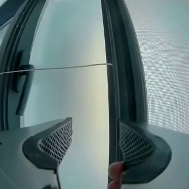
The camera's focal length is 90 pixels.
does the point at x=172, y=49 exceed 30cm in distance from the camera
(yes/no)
no
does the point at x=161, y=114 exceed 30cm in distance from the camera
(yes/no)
no
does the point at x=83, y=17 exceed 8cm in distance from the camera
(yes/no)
yes
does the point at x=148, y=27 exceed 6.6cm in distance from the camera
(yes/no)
yes
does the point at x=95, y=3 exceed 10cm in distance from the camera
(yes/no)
yes
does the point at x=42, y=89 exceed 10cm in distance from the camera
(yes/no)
yes
